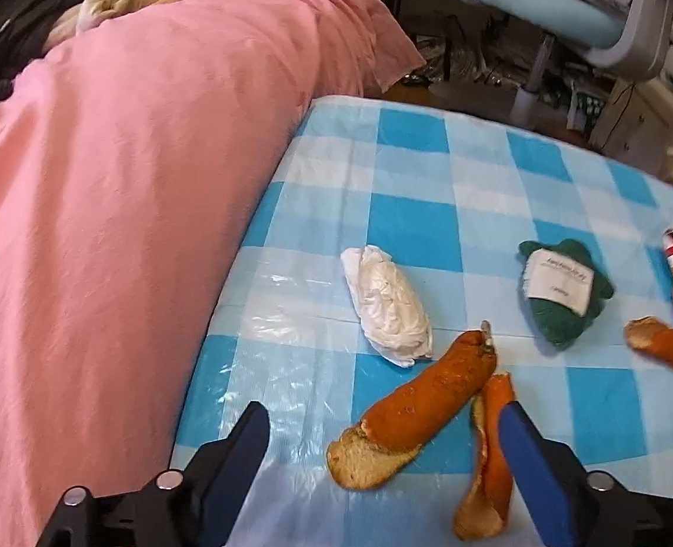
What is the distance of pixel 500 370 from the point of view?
162mm

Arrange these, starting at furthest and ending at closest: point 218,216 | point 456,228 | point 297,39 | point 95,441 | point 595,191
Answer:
point 297,39 > point 595,191 > point 456,228 > point 218,216 > point 95,441

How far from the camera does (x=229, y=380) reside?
0.512 ft

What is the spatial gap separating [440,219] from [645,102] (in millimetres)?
1147

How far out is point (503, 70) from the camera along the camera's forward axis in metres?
1.149

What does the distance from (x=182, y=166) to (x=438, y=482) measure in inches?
8.25

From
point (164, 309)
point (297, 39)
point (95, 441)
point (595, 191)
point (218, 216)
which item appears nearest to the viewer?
point (95, 441)

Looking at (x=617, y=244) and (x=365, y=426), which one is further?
(x=617, y=244)

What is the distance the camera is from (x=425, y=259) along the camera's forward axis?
0.201 m

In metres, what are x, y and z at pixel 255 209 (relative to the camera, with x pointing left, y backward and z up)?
(0.051, -0.219, 0.040)

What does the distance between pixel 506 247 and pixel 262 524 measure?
7.94 inches

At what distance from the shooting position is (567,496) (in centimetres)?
5.5

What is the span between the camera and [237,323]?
173 millimetres

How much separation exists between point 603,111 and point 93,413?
151.9 cm

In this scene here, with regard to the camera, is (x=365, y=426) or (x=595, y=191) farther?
(x=595, y=191)

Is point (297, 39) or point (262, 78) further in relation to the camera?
point (297, 39)

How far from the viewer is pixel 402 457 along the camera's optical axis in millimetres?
126

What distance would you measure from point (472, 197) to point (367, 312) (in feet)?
0.410

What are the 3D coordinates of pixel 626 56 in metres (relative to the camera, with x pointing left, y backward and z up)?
(-0.420, -0.344, 0.356)

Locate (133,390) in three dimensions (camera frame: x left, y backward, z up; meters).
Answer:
(0.087, -0.130, -0.046)

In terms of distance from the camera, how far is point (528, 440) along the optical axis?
0.260ft

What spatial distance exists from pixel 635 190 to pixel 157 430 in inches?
16.27

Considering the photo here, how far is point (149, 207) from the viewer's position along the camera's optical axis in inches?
6.64
